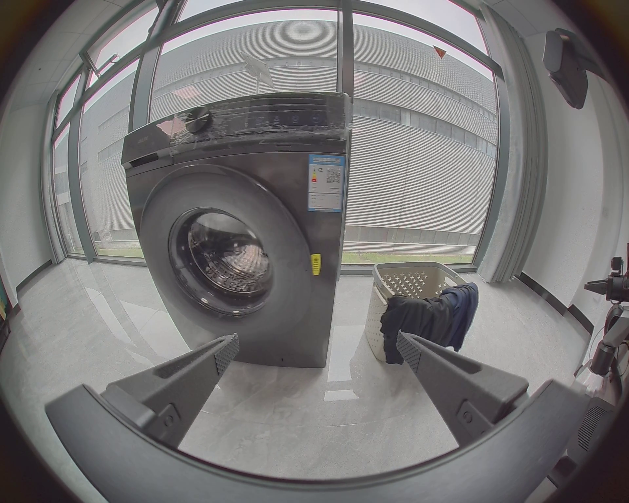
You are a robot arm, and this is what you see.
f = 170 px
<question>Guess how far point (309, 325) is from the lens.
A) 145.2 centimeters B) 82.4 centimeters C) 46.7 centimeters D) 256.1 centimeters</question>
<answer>C</answer>
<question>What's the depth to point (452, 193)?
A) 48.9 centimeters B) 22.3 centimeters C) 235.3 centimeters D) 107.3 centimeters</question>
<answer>D</answer>
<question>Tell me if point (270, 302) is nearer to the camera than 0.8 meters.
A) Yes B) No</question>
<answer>A</answer>
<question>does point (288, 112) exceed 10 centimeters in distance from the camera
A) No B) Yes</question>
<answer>B</answer>
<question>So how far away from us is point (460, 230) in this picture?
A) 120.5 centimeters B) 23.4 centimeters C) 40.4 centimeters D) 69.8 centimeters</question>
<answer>A</answer>
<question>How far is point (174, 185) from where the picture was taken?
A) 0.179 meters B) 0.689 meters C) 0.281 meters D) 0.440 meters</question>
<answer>C</answer>
